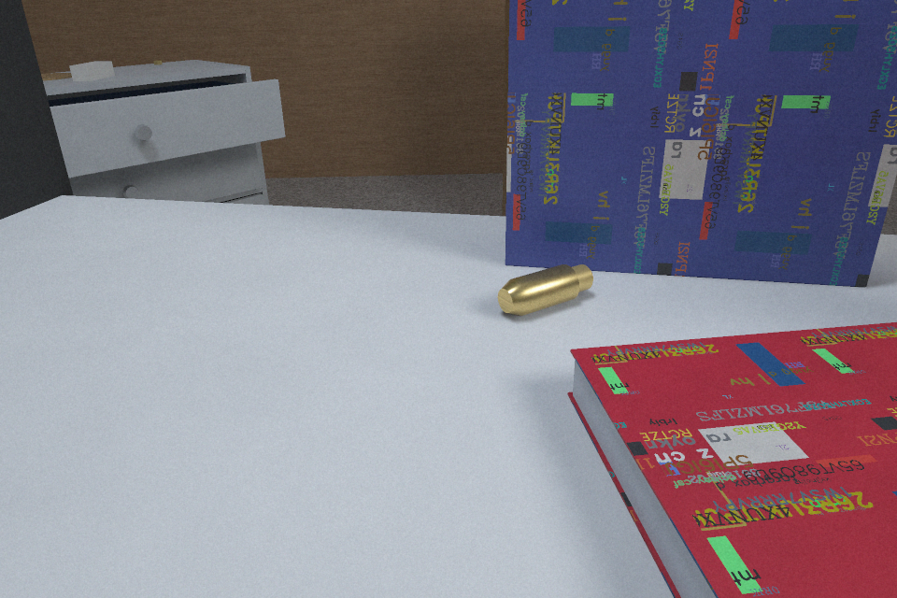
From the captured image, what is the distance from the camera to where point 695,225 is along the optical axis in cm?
36.2

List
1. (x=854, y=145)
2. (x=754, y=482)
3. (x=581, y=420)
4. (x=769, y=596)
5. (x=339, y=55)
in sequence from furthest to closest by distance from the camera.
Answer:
(x=339, y=55) > (x=854, y=145) > (x=581, y=420) > (x=754, y=482) > (x=769, y=596)

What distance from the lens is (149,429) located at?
256mm

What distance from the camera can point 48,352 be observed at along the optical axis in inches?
12.27

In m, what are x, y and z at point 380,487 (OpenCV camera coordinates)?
(-0.023, 0.063, 0.223)

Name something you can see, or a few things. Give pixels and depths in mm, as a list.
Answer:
- plug (544, 289): 330 mm

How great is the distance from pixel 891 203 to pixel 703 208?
9.074 ft

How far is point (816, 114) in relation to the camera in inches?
12.88

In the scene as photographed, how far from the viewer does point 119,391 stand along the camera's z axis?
281 mm

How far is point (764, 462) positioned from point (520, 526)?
0.075 m

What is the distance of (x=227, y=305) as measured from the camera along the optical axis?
35.5 cm

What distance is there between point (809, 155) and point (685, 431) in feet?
0.648

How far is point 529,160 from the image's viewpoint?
0.366 meters

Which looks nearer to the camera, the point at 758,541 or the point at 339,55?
the point at 758,541

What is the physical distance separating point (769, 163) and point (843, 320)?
8.6 centimetres

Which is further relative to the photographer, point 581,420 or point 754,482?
point 581,420

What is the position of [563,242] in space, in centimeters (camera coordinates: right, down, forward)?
(6.6, -3.2, 38.2)

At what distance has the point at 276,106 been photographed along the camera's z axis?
4.384 feet
